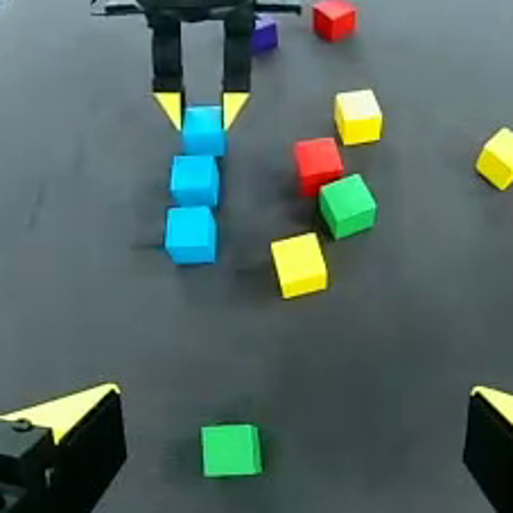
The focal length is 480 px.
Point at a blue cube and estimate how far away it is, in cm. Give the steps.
Position in the image: (188, 222)
Endpoints: (190, 206), (190, 263)
Span in the image = 263 − 206 = 57 px
Actual span ≈ 4.0 cm
Distance = focal length × actual span / span in the image = 480 × 4.0 / 57 = 33.7 cm
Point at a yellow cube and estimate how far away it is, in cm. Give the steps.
Position in the image: (299, 261)
Endpoints: (294, 239), (307, 291)
Span in the image = √((307 − 294)² + (291 − 239)²) = 54 px
Actual span ≈ 3.6 cm
Distance = focal length × actual span / span in the image = 480 × 3.6 / 54 = 32.0 cm
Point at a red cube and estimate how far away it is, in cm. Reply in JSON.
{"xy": [319, 159], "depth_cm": 34.6}
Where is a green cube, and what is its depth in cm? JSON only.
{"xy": [349, 209], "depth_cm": 32.6}
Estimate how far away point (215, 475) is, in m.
0.250
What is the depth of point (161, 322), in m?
0.325
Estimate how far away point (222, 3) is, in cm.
24.0
